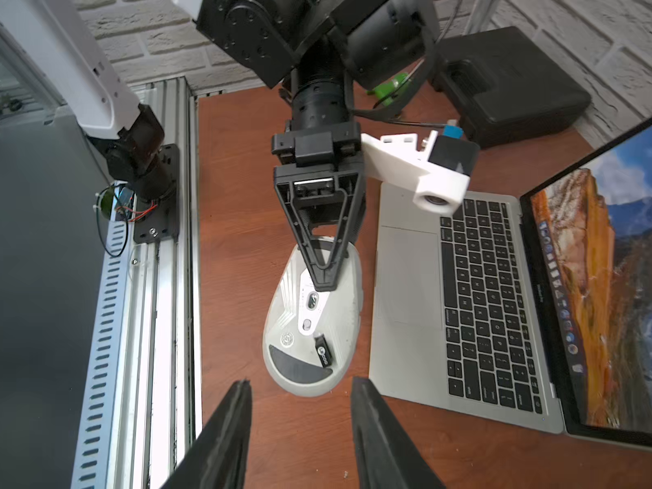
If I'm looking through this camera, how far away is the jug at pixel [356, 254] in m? jug not found
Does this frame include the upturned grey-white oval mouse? yes
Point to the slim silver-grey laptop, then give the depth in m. [488, 296], 0.389 m
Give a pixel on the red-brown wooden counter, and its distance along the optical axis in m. [247, 212], 0.446 m
